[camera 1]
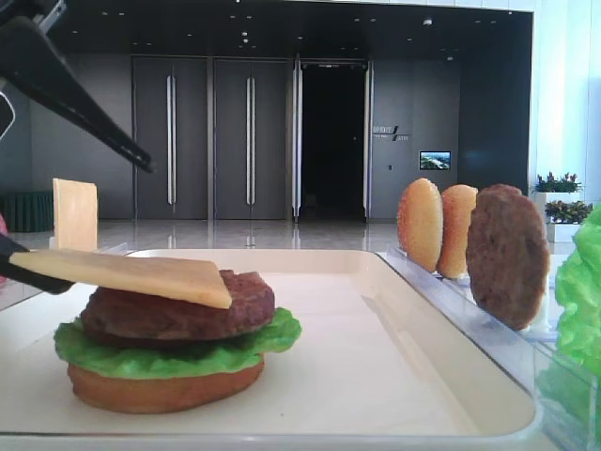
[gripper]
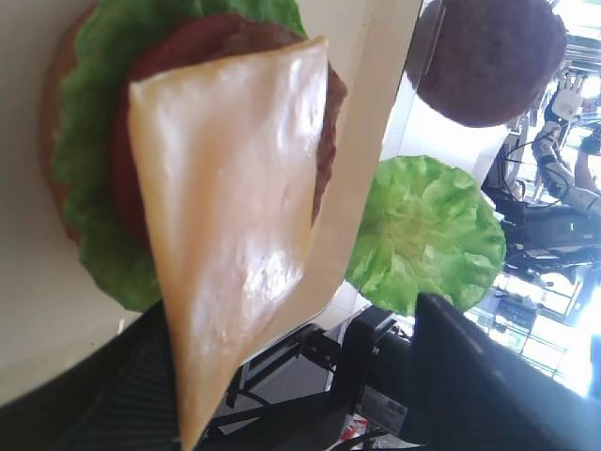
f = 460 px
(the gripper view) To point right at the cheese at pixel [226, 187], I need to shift 1.8 centimetres to the left and 3.6 centimetres up.
